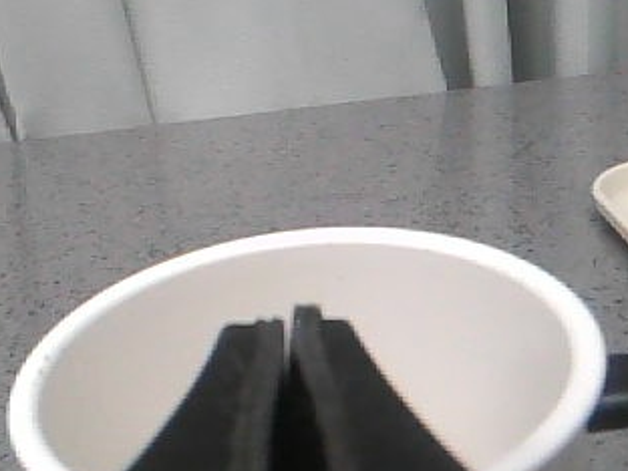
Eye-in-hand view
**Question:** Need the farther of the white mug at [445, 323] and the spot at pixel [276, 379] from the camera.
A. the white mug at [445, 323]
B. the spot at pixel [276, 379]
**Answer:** A

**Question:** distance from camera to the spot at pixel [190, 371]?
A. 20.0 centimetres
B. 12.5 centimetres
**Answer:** A

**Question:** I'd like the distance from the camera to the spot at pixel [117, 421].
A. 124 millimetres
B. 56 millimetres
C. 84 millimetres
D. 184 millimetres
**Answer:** D

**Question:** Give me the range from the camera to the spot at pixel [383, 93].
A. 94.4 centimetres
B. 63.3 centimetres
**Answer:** B

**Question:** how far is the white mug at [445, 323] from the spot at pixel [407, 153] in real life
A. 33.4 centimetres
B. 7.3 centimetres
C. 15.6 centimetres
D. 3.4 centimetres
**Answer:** A

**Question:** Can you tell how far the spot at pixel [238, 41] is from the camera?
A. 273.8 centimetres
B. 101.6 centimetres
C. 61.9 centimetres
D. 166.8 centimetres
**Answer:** C

